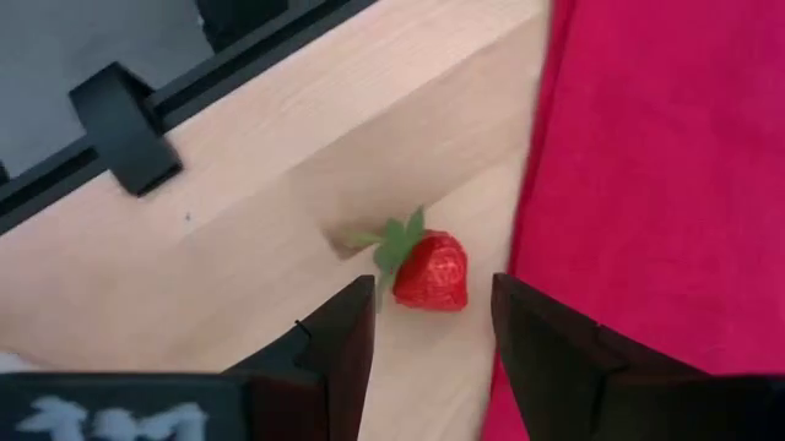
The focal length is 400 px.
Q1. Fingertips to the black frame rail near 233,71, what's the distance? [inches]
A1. 5.3

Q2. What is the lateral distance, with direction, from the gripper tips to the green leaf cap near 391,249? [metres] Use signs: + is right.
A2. -0.012

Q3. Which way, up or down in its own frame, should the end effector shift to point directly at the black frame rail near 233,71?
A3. up

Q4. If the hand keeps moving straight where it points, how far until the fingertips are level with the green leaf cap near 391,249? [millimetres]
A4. 39

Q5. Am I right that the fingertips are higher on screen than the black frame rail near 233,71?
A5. no

